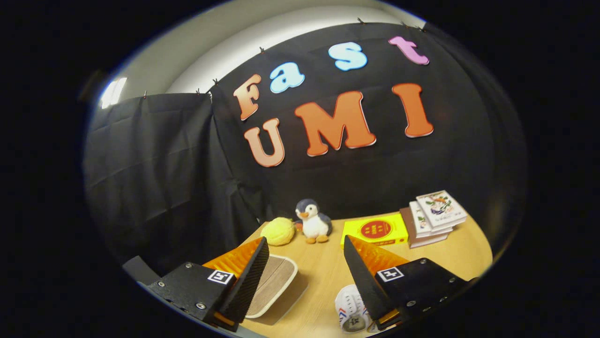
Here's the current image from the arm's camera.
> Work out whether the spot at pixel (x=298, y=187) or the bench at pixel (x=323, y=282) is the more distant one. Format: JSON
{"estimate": "spot at pixel (x=298, y=187)"}
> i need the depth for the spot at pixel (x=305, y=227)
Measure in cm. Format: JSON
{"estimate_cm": 65.5}
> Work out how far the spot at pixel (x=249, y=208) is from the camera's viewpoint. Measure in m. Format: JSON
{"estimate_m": 1.197}
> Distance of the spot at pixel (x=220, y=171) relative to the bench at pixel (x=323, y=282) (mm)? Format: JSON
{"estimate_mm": 1149}
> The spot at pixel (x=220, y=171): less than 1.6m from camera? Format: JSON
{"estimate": true}
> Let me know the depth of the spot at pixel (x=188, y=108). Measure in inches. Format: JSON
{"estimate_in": 36.6}
